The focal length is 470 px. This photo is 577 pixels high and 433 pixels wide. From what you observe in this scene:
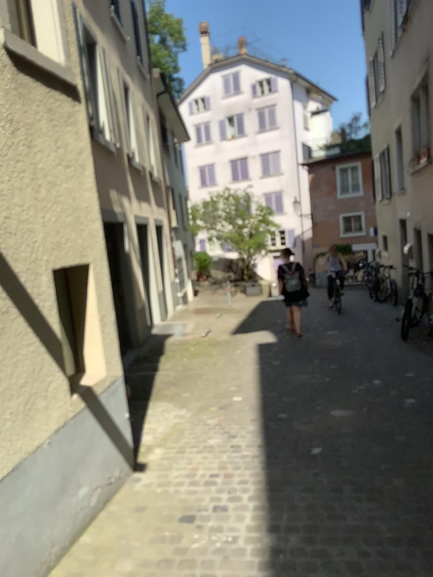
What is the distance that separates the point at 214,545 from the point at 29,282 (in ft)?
5.34

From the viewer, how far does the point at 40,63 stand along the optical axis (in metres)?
2.60

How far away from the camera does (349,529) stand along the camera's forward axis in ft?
7.97

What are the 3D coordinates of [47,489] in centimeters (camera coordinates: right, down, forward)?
(-85, 101, 236)

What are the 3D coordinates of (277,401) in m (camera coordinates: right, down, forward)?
(0.59, 1.13, 4.66)

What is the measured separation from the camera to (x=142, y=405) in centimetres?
369

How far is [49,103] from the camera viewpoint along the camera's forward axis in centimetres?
270

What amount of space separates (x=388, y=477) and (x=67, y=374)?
205 cm

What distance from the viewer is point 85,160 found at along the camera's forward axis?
121 inches

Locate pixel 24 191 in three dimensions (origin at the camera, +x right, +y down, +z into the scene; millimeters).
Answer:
(-969, -479, 2371)

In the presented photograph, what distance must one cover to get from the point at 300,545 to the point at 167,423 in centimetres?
217

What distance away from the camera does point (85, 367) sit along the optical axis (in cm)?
304

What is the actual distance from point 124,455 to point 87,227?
1597mm

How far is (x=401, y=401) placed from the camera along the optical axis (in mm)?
4367

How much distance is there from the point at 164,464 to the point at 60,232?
1841 millimetres

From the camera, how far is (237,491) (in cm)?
292

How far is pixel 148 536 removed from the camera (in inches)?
99.1

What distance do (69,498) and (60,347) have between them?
0.82 metres
